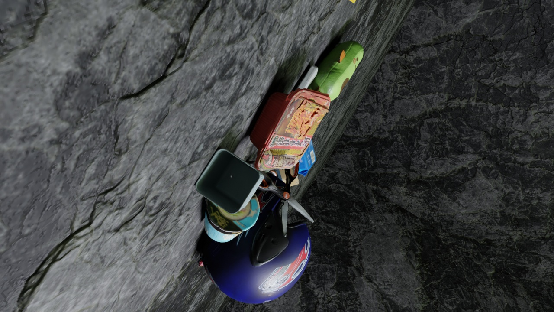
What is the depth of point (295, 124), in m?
0.789
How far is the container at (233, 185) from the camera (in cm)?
73.6
